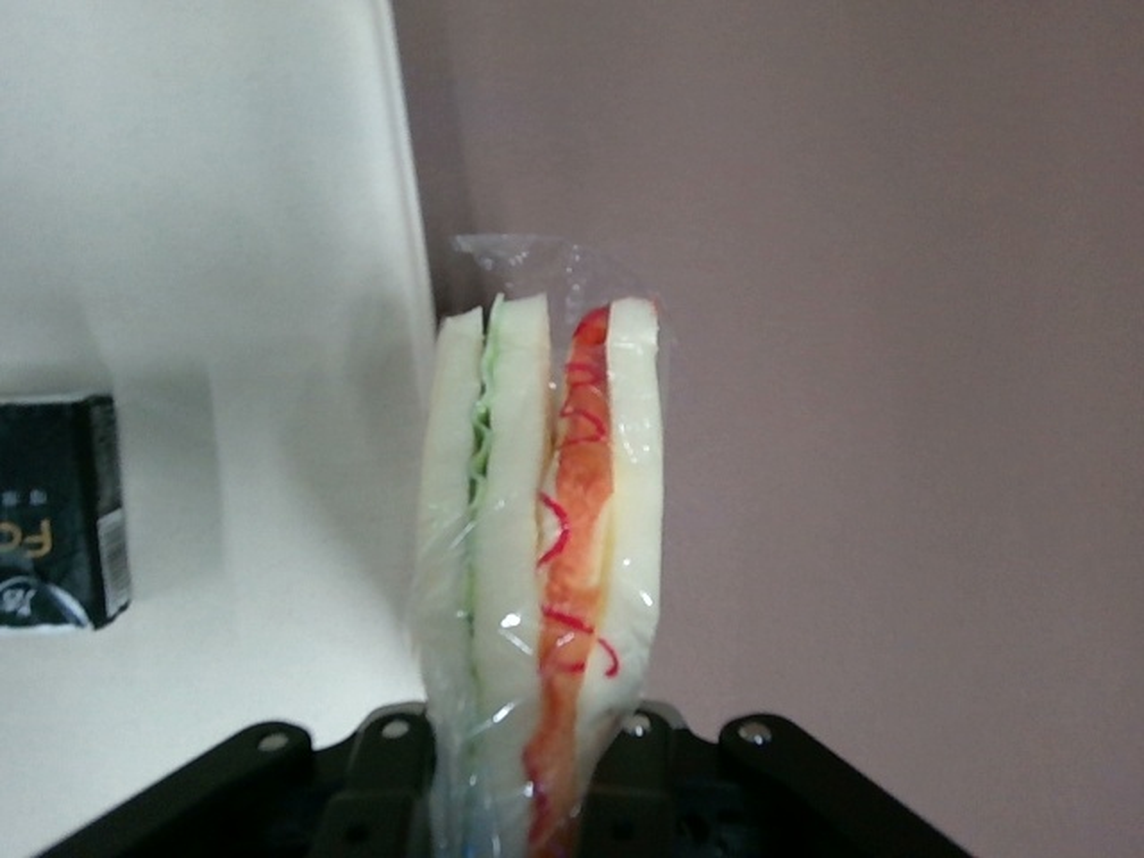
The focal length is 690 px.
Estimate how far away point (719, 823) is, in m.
0.098
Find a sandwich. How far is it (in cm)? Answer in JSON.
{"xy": [542, 581], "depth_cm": 12.0}
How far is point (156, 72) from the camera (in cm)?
22.6
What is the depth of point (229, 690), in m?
0.251
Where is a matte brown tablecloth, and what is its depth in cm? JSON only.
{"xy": [894, 358], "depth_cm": 30.5}
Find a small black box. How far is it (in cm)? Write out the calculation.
Location: (58, 510)
Opposite edges: (66, 395), (66, 628)
Span in the image = 628 - 395 = 233 px
Physical span ≈ 7.2 cm
Distance = focal length * physical span / span in the image = 690 * 7.2 / 233 = 21.3 cm
